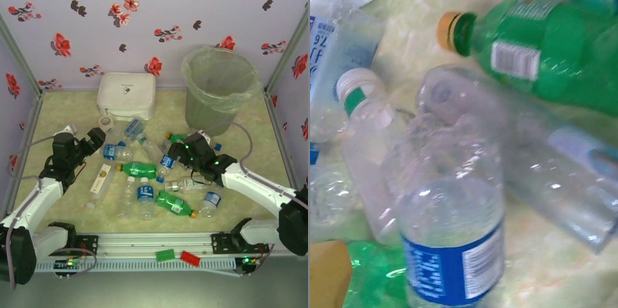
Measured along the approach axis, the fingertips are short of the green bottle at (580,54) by 98 millimeters.
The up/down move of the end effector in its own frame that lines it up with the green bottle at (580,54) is 37 millimeters up.
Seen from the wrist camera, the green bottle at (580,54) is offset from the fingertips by 44 millimeters right.
